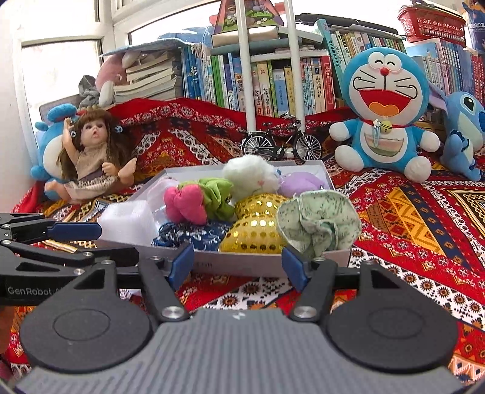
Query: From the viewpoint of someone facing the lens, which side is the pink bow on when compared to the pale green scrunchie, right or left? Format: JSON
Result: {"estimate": "right"}
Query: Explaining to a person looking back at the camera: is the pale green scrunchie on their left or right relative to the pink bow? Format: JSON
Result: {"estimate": "left"}
